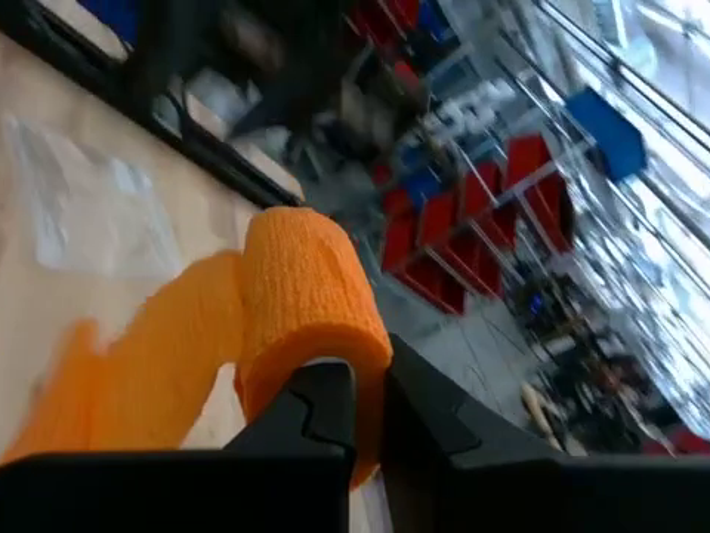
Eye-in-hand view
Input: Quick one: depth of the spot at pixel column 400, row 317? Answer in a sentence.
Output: By my estimate, the spot at pixel column 400, row 317 is 12.0 ft from the camera.
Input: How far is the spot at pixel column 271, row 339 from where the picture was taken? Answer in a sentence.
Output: Along the camera's viewing axis, the spot at pixel column 271, row 339 is 0.3 ft out.
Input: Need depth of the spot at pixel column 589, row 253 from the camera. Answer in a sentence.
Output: The camera is separated from the spot at pixel column 589, row 253 by 15.4 ft.
